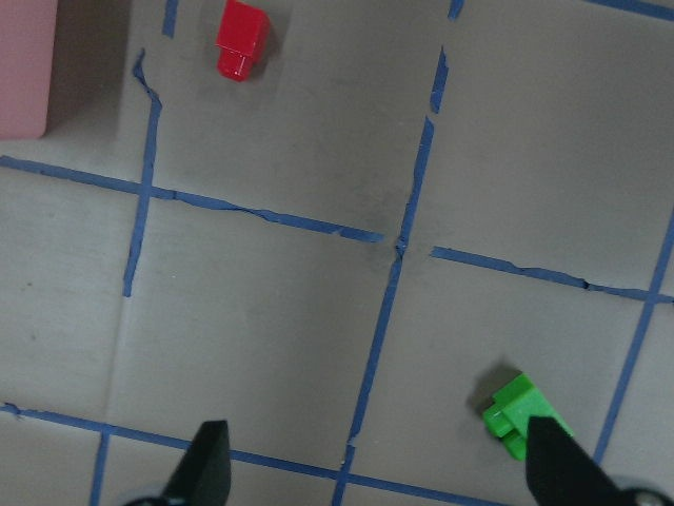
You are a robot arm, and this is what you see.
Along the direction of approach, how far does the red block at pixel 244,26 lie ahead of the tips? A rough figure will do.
25 centimetres
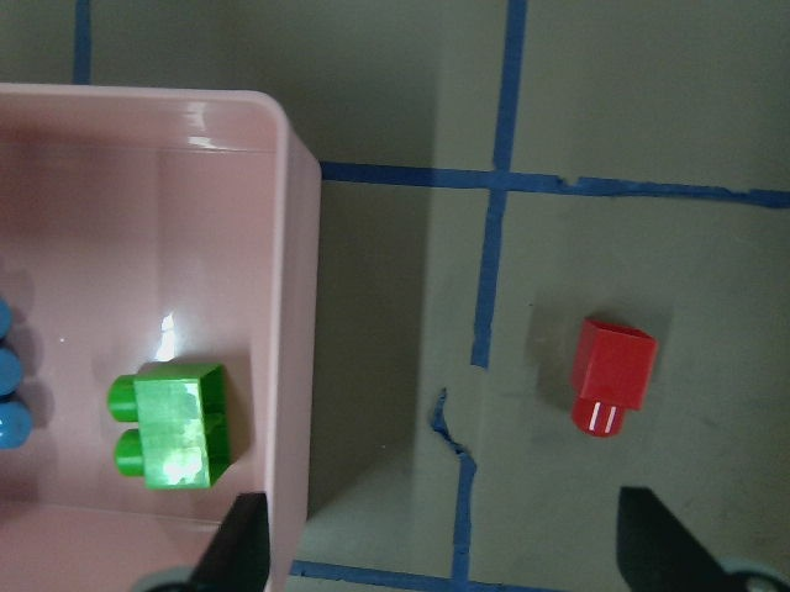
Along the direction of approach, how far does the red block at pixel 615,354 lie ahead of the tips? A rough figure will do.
13 centimetres
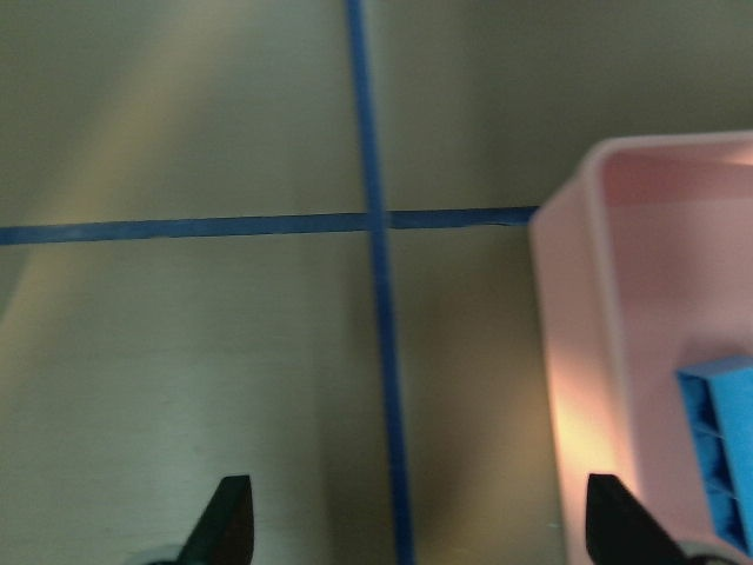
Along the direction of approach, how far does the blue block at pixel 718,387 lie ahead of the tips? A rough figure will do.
11 centimetres
